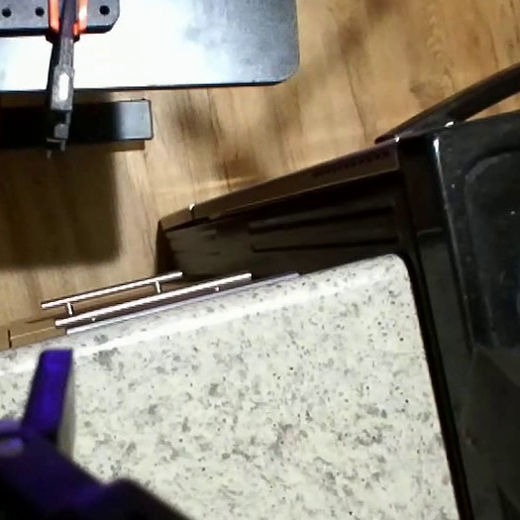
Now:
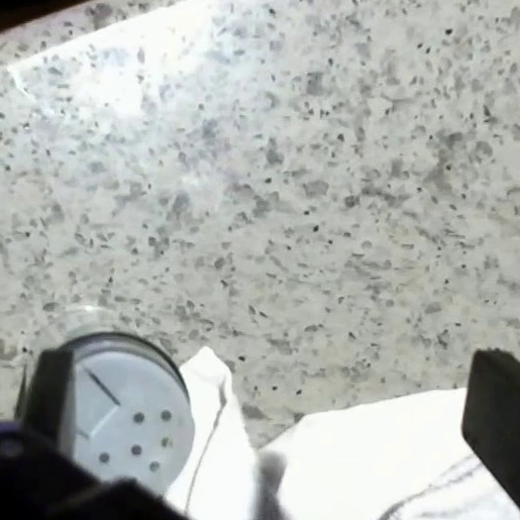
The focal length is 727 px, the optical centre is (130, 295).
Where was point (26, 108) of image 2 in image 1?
hidden
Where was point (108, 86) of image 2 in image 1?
[100, 381]
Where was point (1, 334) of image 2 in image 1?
hidden
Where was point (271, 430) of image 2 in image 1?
out of view
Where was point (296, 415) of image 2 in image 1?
out of view
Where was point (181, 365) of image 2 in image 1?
out of view
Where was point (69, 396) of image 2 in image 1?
on the gripper
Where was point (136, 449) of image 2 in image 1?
out of view
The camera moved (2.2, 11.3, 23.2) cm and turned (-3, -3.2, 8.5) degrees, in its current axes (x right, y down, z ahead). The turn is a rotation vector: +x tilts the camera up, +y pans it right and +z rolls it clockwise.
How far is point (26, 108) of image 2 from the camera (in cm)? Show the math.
Match in image 1: hidden, so can't triangulate
Estimated depth ≈ 27.3 cm
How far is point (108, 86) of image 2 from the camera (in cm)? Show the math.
Match in image 1: (100, 381)
Lens distortion: small
With the camera's turn undone = (100, 381) rotated by (3, 3.2, -8.5) degrees = (151, 343)
Parallax in y = 343 − 86 = 257 px
Pixels from centre = 343 − 295 = 48 px
Depth = (focal length × move down − pixels from centre × move ahead) ÷ parallax = (727 × 11.3 − 48 × 23.2) ÷ 257 = (8215.1 − 1113.6) ÷ 257 = 7101.5 ÷ 257 = 27.6 cm
